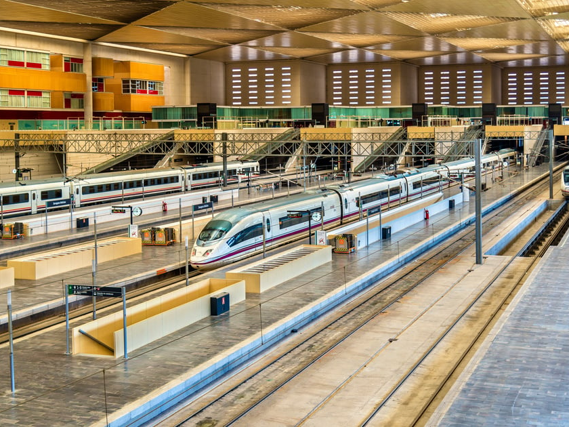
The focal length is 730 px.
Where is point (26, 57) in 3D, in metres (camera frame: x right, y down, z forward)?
(-23.01, -13.88, 65.28)

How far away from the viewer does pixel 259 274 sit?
24009mm

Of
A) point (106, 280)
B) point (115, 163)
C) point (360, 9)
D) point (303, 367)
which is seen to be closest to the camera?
point (303, 367)

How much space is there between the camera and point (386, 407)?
47.7 feet

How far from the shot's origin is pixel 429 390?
15.5 m

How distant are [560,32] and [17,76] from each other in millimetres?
49515

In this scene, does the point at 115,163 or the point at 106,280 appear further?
the point at 115,163

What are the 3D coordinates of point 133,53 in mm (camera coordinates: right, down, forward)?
(-16504, -17472, 79970)

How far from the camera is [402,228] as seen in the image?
3922 centimetres

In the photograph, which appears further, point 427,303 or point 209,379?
point 427,303

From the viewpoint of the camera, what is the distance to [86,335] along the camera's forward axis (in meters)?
17.7

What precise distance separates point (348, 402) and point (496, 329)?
233 inches

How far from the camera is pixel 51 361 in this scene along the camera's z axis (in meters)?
17.0

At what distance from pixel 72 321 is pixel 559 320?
44.8 feet

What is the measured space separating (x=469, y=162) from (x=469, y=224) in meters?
27.5

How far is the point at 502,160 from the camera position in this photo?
262 ft

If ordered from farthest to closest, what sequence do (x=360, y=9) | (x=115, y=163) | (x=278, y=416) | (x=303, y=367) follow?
(x=115, y=163) → (x=360, y=9) → (x=303, y=367) → (x=278, y=416)

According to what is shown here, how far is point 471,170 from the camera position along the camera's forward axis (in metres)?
69.1

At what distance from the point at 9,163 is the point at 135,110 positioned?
19.9m

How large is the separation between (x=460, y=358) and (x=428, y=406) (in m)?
3.45

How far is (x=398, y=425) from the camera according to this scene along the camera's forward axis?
13.6 meters

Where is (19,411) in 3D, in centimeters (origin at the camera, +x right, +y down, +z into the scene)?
(-494, 369, 1362)

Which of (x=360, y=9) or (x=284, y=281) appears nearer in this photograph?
(x=284, y=281)
